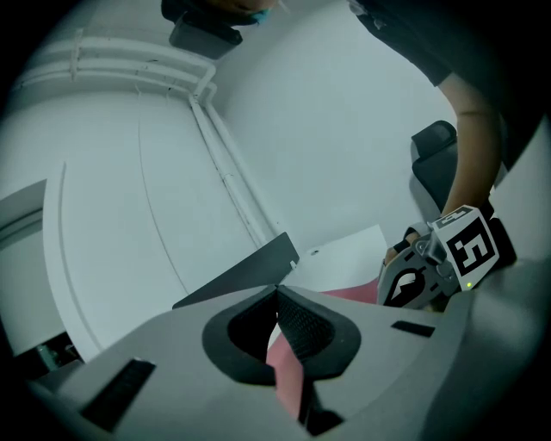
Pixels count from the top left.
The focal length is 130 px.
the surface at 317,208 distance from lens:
37.0 in
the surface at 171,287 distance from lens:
17.3 in
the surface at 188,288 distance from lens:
19.3 in
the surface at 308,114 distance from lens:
32.2 in
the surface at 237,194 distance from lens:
33.3 in
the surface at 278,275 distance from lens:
28.9 in
